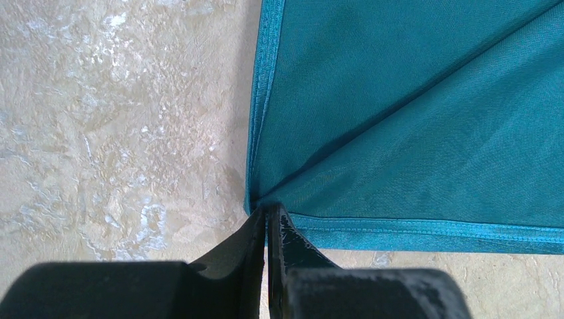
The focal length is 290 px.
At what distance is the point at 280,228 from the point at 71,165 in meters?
0.11

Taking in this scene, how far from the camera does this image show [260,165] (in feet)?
0.46

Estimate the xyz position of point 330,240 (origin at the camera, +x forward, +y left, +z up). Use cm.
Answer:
(16.0, -2.5, -4.4)

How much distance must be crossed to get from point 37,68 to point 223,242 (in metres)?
0.11

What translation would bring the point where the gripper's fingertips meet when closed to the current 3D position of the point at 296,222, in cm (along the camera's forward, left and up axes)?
(0.5, -1.3, -0.7)

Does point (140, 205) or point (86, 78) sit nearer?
point (86, 78)

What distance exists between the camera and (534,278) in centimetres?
19.6

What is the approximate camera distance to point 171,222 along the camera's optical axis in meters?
0.15

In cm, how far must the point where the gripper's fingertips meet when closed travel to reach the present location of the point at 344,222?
4.1

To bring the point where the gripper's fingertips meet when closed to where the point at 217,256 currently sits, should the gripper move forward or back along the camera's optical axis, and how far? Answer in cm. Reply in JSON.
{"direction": "back", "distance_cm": 6.4}

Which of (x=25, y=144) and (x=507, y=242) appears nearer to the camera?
(x=25, y=144)

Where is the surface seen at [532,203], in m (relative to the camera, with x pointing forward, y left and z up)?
(0.164, -0.143, -0.024)

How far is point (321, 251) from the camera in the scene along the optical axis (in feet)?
0.56

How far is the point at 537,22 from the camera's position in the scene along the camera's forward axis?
12.4 cm

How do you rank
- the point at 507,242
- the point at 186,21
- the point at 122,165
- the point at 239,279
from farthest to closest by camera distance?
the point at 507,242, the point at 122,165, the point at 186,21, the point at 239,279

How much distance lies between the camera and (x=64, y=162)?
0.14m

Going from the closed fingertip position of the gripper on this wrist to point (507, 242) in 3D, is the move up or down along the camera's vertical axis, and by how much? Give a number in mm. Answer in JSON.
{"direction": "down", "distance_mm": 24}

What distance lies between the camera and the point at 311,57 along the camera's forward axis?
0.408 feet

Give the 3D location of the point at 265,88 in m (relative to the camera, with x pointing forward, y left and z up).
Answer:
(0.127, 0.009, 0.033)

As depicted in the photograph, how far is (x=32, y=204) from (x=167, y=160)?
7.4 centimetres

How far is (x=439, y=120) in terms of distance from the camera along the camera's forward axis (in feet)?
0.45

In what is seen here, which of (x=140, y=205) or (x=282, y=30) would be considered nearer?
(x=282, y=30)

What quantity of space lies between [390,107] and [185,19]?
9.8 centimetres

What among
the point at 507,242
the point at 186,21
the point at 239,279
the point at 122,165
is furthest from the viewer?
the point at 507,242

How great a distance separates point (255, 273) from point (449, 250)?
0.14 m

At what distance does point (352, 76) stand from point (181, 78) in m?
0.08

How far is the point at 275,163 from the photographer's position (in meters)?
0.14
